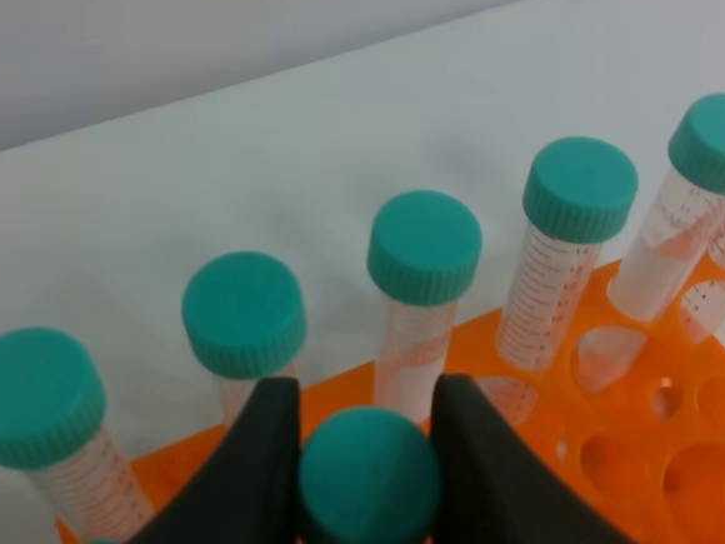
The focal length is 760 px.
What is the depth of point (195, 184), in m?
0.308
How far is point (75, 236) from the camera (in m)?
0.290
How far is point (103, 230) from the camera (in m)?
0.292
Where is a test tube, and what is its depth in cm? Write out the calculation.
Location: (369, 475)
Opposite edges: (298, 475), (439, 475)
Span in pixels = 439 - 298 = 141 px
True span ≈ 2.0 cm
Distance from the camera = focal length · true span / span in pixels = 760 · 2.0 / 141 = 10.8 cm
